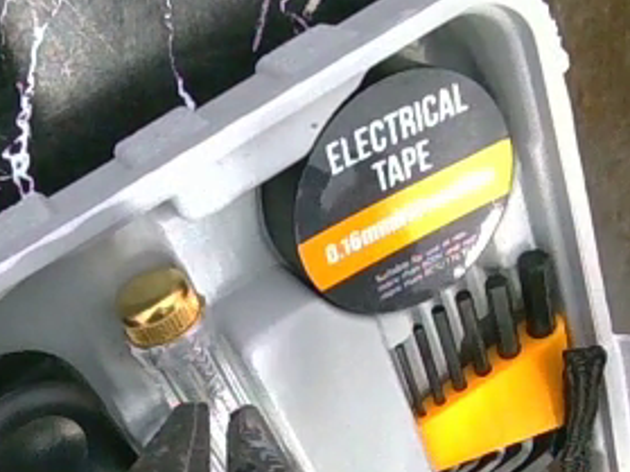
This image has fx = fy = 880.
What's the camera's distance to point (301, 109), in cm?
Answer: I'd say 13.2 centimeters.
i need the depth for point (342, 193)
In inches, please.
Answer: That's 5.6 inches.
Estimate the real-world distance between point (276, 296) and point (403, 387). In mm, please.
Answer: Just about 34 millimeters.
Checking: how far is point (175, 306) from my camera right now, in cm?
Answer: I'd estimate 14.1 centimeters.
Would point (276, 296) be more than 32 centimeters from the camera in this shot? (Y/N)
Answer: N.
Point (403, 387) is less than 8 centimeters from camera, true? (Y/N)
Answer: N.
